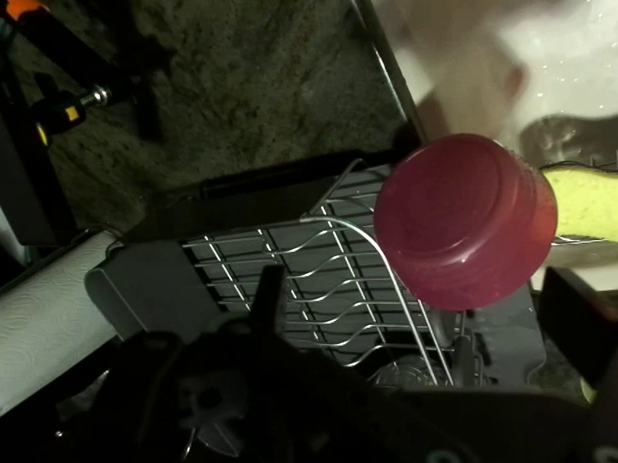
distance camera the paper towel roll located at column 16, row 341 -> 61.4 cm
distance from camera to the pink bowl located at column 465, row 221? -> 27.3 cm
Depth reading at the spot at column 278, row 79? -> 44.6 cm
How much distance separates the camera from the yellow sponge located at column 614, row 202? -> 40.2 cm
Need to know if the spot at column 617, row 280 is further from the camera than the spot at column 69, row 170. Answer yes or no. -> No
